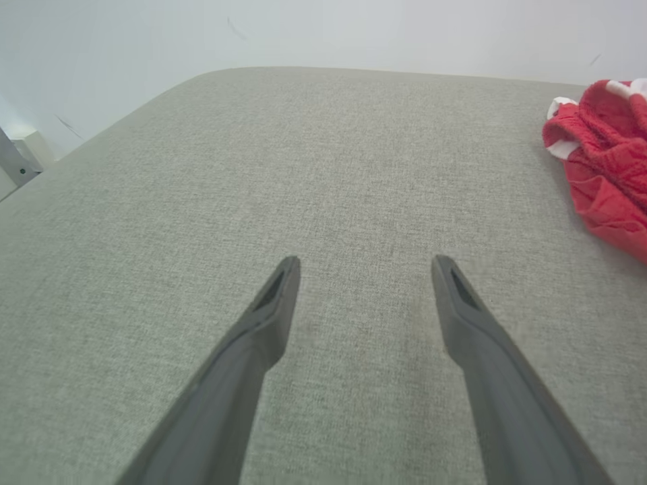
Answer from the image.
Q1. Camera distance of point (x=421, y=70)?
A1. 0.561 m from the camera.

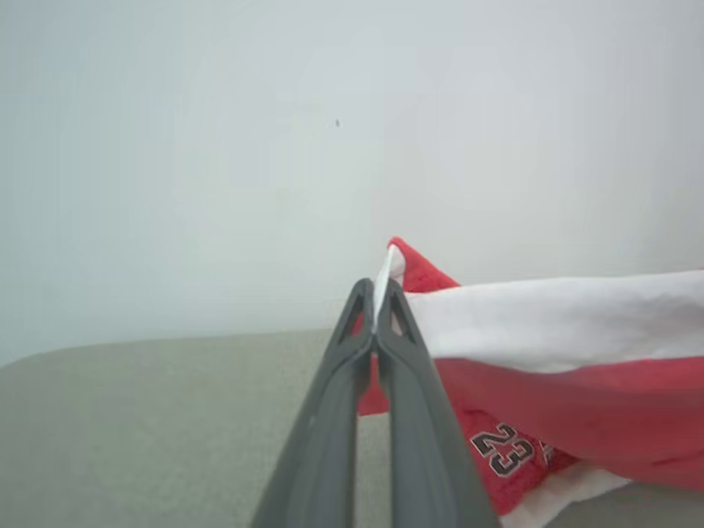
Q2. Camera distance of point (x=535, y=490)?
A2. 0.227 m from the camera.

